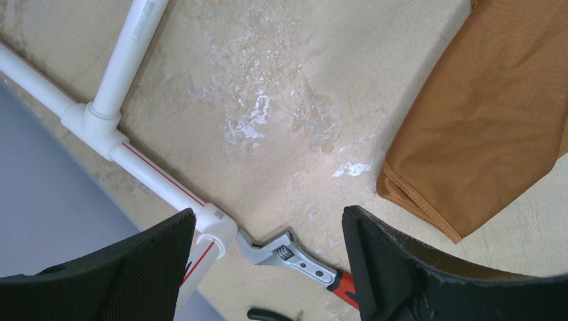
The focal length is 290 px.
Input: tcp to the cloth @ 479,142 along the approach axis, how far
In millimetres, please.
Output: 87 millimetres
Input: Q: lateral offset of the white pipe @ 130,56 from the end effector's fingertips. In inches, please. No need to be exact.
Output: 6 inches to the left
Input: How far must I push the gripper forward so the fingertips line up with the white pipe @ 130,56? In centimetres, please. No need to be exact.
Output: 18 centimetres
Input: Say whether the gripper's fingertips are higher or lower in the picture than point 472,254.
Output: higher
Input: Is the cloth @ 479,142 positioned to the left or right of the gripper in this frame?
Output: right
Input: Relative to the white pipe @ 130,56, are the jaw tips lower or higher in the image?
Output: lower
